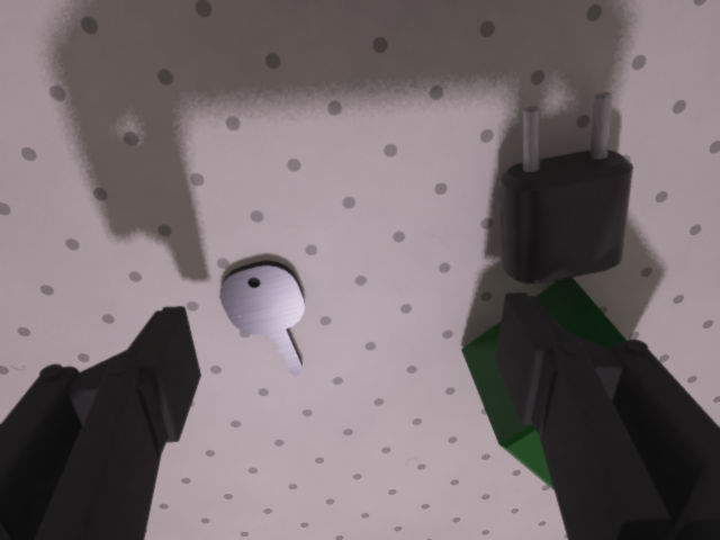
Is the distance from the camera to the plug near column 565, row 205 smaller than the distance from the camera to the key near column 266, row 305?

yep

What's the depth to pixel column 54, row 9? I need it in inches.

approximately 4.7 in

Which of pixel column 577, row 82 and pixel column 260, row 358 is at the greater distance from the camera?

pixel column 260, row 358

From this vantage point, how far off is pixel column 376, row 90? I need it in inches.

approximately 5.3 in

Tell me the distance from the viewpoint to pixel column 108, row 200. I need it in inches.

approximately 5.7 in

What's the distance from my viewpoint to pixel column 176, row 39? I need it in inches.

approximately 4.9 in

